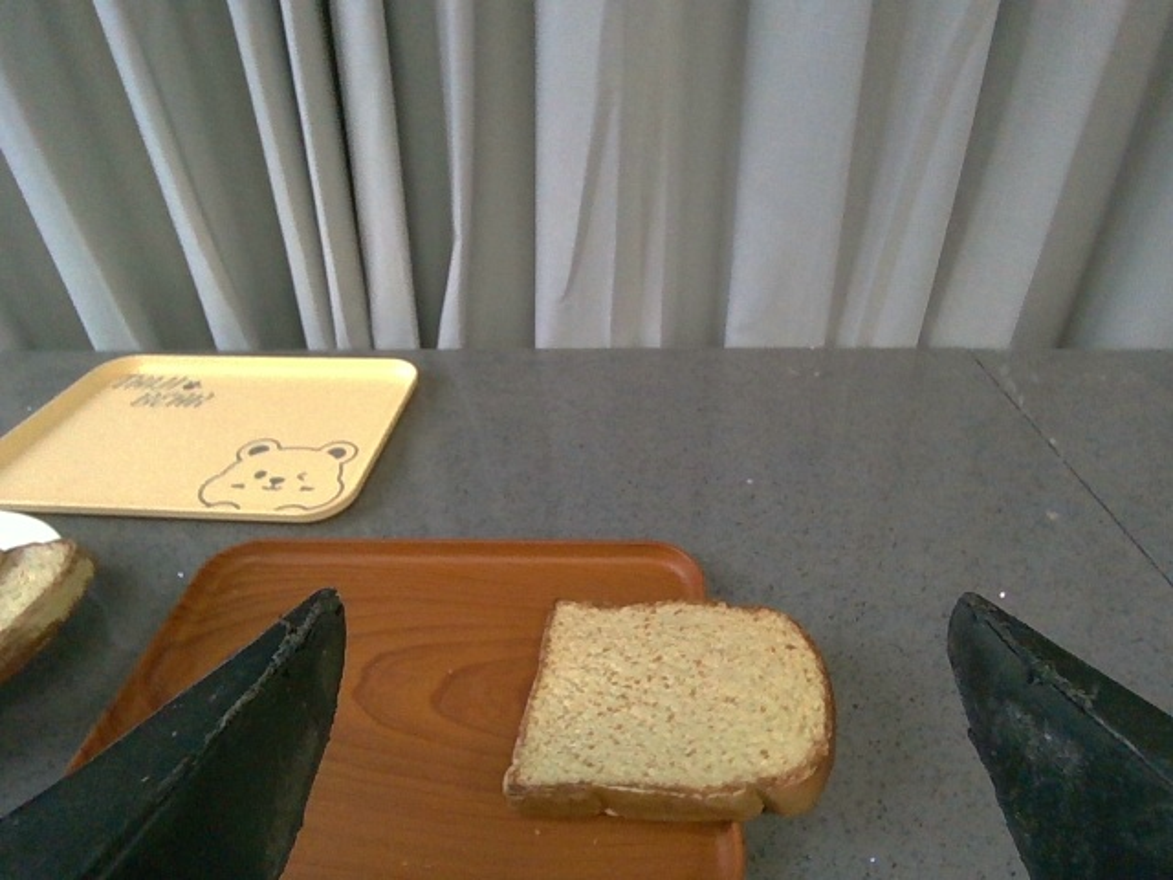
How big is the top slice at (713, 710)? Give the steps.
True size ~ 14.2 cm
Opposite edges: (526, 710), (833, 710)
Apparent size = 833 - 526 = 307 px
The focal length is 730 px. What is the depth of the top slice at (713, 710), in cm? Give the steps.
Depth = focal length * true size / apparent size = 730 * 14.2 / 307 = 33.8 cm
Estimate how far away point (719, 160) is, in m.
0.63
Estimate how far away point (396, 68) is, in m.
0.59
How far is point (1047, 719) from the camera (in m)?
0.08
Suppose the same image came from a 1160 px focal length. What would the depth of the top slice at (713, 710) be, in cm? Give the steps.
Depth = focal length * true size / apparent size = 1160 * 14.2 / 307 = 53.7 cm
